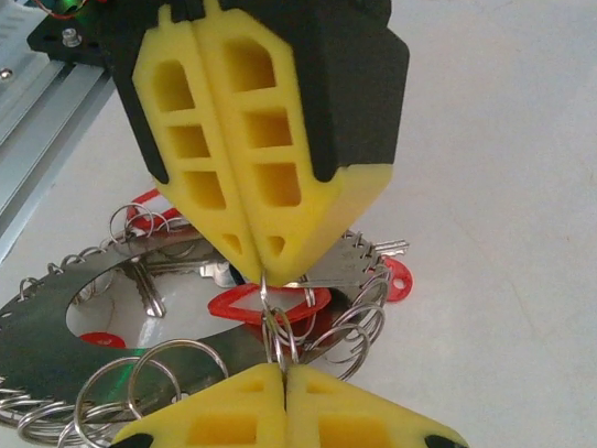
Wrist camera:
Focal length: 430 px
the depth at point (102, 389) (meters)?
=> 0.102 meters
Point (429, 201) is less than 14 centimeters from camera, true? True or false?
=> false
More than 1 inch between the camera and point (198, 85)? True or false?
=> true
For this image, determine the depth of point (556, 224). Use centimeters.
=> 23.4 centimeters
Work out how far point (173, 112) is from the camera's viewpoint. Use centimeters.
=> 9.2 centimeters
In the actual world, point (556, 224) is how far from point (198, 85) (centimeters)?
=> 21.8 centimeters
